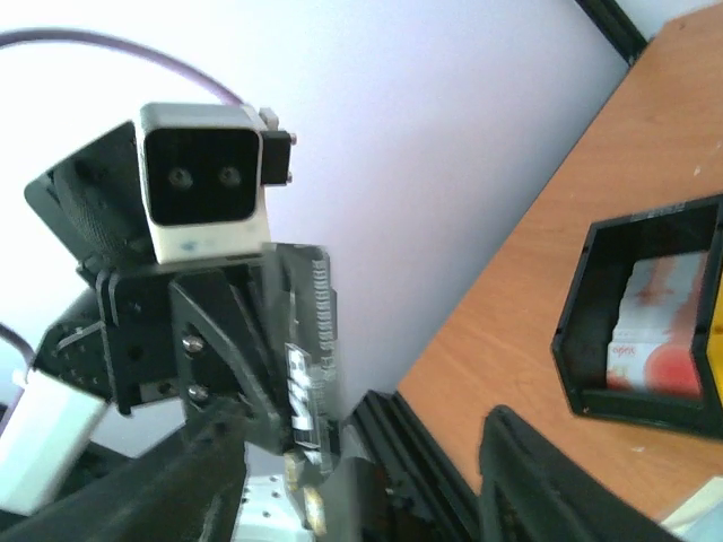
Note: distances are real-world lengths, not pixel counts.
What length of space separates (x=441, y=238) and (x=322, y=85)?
0.30 meters

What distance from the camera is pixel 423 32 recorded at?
2.159 ft

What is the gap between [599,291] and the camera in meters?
0.41

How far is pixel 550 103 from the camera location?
0.73 m

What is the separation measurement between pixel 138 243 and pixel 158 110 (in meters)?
0.10

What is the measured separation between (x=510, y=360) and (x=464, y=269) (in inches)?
10.02

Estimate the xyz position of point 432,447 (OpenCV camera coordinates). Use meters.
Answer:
(0.088, 0.221, 0.544)

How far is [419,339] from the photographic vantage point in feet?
2.49

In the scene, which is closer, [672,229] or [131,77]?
[672,229]

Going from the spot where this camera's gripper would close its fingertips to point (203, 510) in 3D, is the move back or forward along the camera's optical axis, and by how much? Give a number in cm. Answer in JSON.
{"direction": "back", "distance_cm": 1.8}

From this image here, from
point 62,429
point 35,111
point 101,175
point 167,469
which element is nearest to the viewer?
point 167,469

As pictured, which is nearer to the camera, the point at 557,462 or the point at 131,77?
the point at 557,462

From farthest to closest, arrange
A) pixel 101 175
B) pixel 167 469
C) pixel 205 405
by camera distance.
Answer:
pixel 101 175
pixel 205 405
pixel 167 469

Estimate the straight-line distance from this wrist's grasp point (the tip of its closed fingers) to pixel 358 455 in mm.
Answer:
616

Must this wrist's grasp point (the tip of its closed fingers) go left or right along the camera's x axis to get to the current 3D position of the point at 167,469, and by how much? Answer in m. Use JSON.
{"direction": "left", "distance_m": 0.029}

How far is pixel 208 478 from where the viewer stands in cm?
7.7

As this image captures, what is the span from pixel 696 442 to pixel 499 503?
1.119 feet

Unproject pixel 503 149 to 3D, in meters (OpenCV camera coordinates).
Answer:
(0.235, -0.197, 0.728)

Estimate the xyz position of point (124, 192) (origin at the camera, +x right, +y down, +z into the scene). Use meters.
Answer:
(-0.121, -0.039, 0.225)

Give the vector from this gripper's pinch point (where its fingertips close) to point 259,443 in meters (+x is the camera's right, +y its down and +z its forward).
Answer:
(-0.033, 0.022, 0.042)

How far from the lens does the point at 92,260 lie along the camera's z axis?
0.24m

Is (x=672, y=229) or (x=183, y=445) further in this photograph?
(x=672, y=229)

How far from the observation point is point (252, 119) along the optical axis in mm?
173

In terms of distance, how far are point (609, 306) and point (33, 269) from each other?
68.6 cm

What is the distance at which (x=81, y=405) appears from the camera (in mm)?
320

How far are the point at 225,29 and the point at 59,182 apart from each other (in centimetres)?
46.7

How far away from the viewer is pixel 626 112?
0.62m
